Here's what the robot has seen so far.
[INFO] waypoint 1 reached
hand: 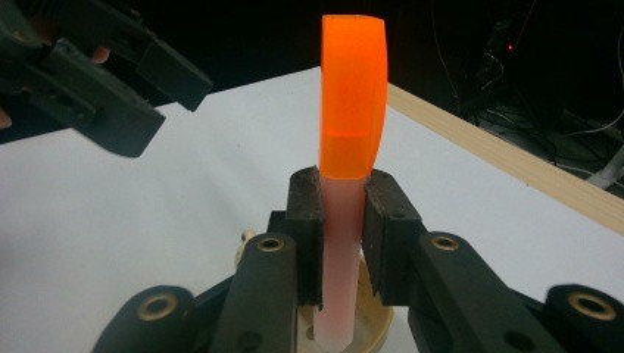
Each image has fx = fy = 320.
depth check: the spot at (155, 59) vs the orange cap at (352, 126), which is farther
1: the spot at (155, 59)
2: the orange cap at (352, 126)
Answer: 1: the spot at (155, 59)
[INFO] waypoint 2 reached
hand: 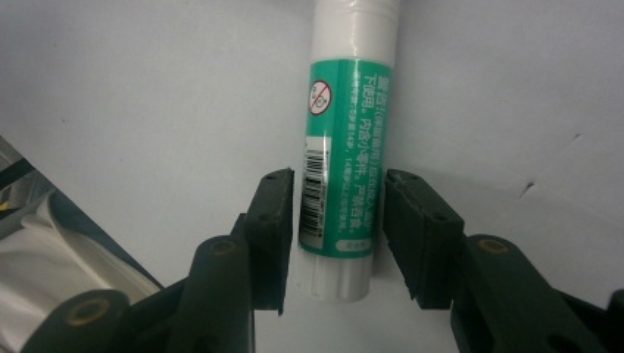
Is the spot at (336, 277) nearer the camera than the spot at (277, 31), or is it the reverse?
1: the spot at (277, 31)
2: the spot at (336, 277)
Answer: 2: the spot at (336, 277)
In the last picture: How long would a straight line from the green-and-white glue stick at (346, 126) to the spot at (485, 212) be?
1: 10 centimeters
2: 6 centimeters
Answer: 2: 6 centimeters
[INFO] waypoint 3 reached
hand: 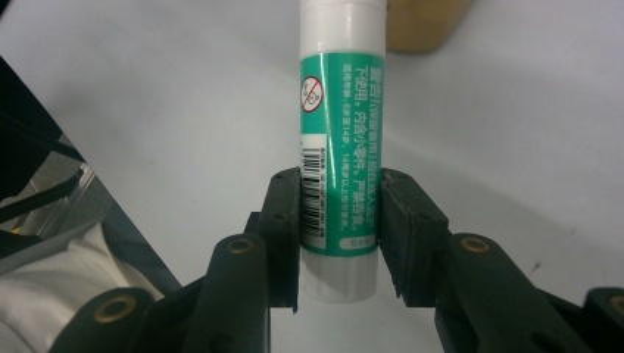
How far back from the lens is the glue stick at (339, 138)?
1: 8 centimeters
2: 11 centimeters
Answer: 1: 8 centimeters
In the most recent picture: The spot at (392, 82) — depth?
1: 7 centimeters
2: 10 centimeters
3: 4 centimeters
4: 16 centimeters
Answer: 4: 16 centimeters
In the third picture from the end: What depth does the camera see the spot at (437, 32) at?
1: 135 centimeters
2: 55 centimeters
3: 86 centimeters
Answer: 1: 135 centimeters
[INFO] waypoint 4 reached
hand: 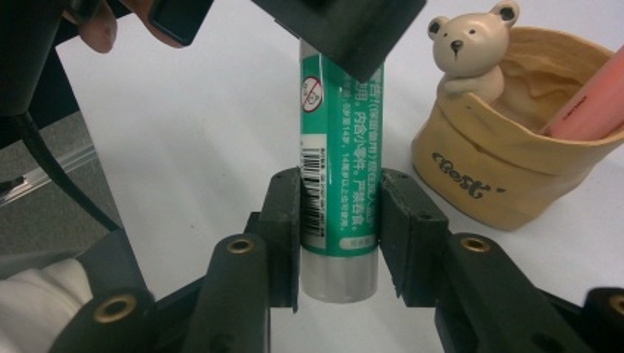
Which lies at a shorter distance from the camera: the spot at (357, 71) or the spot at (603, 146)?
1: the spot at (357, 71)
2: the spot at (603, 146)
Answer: 1: the spot at (357, 71)
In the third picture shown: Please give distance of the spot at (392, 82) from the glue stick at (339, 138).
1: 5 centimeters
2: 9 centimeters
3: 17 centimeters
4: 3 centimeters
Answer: 2: 9 centimeters
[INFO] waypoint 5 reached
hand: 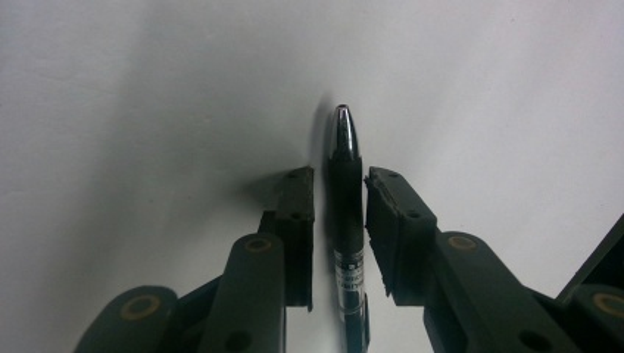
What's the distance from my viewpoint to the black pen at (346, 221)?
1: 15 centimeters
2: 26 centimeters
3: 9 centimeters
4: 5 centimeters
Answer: 3: 9 centimeters
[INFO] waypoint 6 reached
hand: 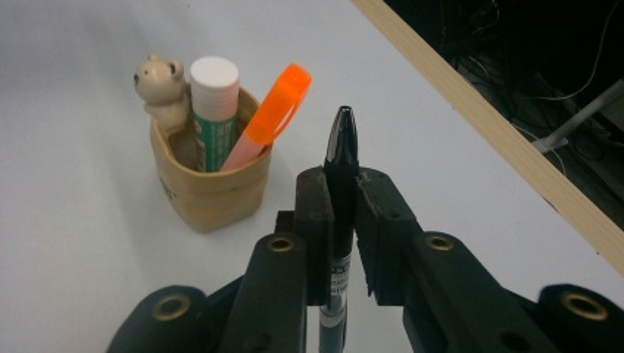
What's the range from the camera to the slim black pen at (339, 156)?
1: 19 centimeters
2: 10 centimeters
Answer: 2: 10 centimeters
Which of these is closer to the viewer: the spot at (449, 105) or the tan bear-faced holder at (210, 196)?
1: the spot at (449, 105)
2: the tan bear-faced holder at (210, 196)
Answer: 2: the tan bear-faced holder at (210, 196)
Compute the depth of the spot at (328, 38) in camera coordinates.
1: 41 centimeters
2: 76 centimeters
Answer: 1: 41 centimeters
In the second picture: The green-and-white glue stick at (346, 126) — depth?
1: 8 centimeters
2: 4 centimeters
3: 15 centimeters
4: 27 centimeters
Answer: 1: 8 centimeters
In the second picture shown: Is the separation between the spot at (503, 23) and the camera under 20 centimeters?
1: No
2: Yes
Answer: 2: Yes
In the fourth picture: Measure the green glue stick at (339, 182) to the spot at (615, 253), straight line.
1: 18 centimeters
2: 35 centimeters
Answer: 1: 18 centimeters
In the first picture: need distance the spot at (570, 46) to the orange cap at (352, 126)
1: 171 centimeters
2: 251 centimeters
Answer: 1: 171 centimeters
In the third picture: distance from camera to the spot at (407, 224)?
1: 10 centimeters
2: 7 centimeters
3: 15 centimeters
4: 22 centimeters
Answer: 2: 7 centimeters
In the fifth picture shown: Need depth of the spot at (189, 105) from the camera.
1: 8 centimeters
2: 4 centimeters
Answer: 1: 8 centimeters
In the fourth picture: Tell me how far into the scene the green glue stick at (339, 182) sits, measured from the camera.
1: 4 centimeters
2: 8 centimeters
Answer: 2: 8 centimeters
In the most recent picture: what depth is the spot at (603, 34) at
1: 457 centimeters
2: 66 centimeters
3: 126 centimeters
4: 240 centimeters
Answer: 3: 126 centimeters
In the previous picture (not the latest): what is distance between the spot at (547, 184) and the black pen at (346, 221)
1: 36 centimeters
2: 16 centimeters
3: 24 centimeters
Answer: 2: 16 centimeters
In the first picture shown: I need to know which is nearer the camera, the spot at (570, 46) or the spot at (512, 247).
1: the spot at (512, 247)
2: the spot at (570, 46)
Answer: 1: the spot at (512, 247)
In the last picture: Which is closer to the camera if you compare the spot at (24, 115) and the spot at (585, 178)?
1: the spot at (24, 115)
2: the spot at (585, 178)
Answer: 1: the spot at (24, 115)
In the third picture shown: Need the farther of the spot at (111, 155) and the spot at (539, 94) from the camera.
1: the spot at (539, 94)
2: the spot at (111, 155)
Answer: 2: the spot at (111, 155)
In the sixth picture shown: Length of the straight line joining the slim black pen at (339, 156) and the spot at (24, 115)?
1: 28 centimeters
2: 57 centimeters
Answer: 1: 28 centimeters
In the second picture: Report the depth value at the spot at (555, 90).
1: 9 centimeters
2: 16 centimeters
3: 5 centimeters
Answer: 1: 9 centimeters
